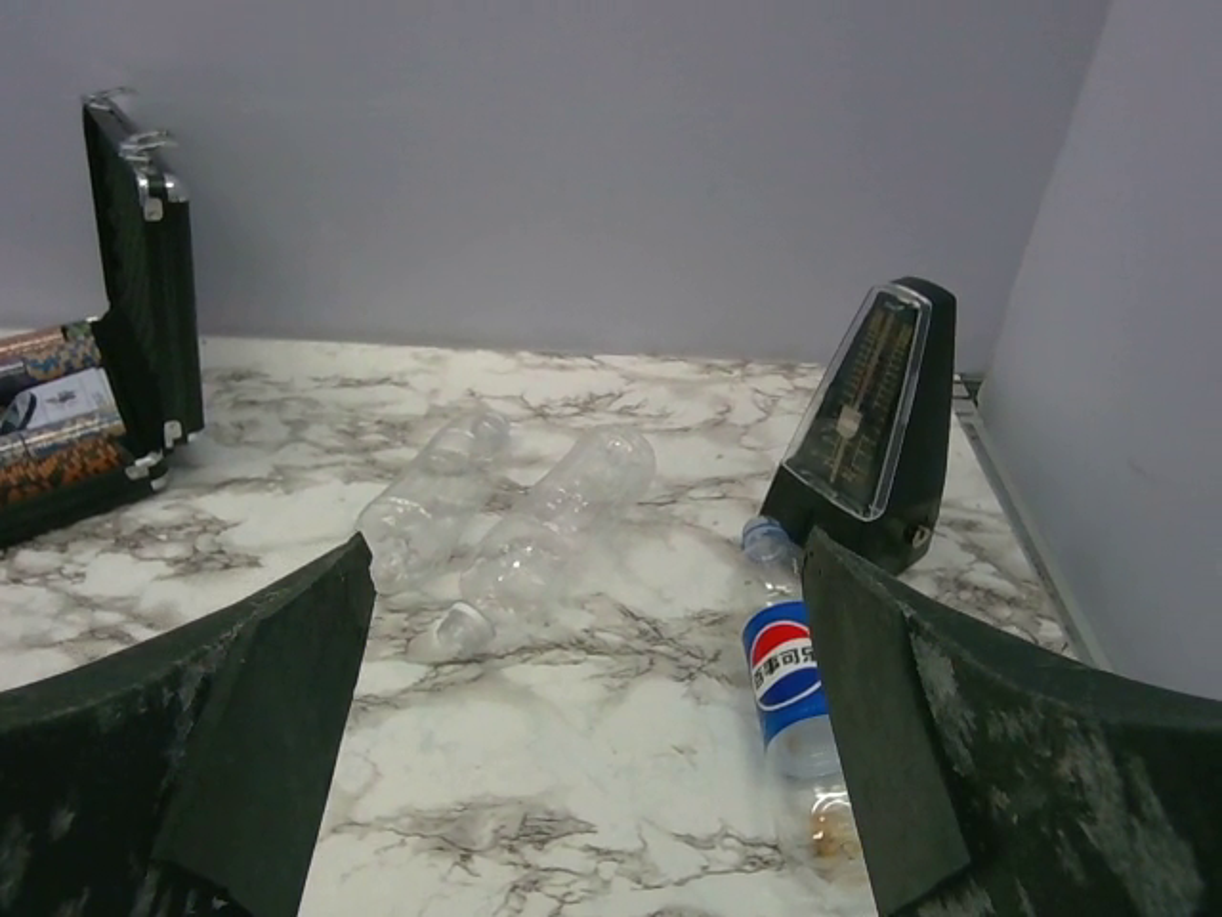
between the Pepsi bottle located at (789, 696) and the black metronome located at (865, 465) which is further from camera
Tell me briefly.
Farther: the black metronome
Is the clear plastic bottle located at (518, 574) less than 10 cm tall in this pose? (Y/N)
Y.
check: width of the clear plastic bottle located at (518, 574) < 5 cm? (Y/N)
N.
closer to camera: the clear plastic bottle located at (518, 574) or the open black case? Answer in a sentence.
It looks like the clear plastic bottle is nearer.
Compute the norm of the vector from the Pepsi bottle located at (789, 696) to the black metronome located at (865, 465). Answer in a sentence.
The distance is about 16.1 cm.
